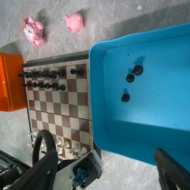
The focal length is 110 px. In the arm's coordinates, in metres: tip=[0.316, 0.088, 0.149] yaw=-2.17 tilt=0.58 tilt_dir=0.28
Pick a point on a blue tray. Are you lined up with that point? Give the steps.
Blue tray: at (98, 82)
Where the gripper would land: (135, 112)
Error right in the image ≈ -0.072 m
Error up in the image ≈ 0.057 m
Image right, in the arm's axes = (cos(yaw), sin(yaw)) = (cos(-2.17), sin(-2.17)) = (-0.564, -0.826)
Image up, in the arm's axes = (-sin(yaw), cos(yaw)) = (0.826, -0.564)
Move = error right × image right + error up × image up = -0.072 × (-0.564, -0.826) + 0.057 × (0.826, -0.564) = (0.088, 0.027) m
New position = tip + move = (0.316, 0.088) + (0.088, 0.027) = (0.404, 0.115) m
Distance to move = √(0.088² + 0.027²) = 0.092 m
Lined up (within 0.02 m)? 0.092 ≥ 0.02, so no
